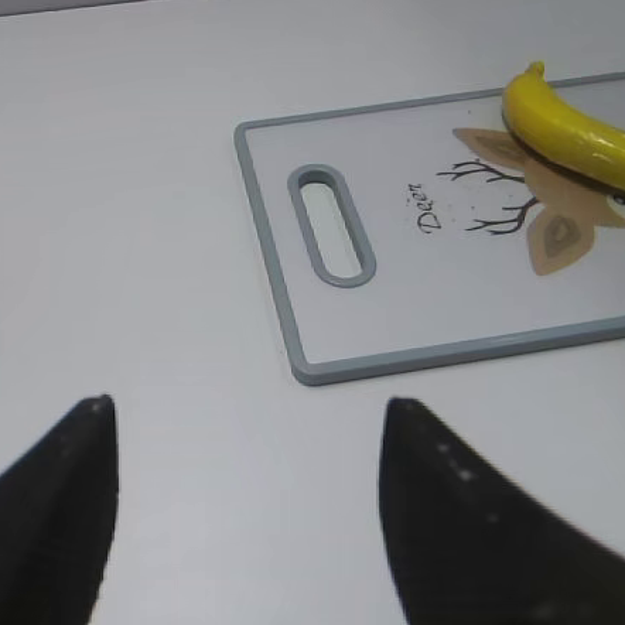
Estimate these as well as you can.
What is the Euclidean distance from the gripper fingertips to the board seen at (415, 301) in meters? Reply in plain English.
The distance from the fingertips to the board is 0.300 m.
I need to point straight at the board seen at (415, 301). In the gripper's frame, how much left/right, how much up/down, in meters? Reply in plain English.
The in-plane displacement from the gripper axis to the board seen at (415, 301) amounts to 0.102 m to the right and 0.089 m down.
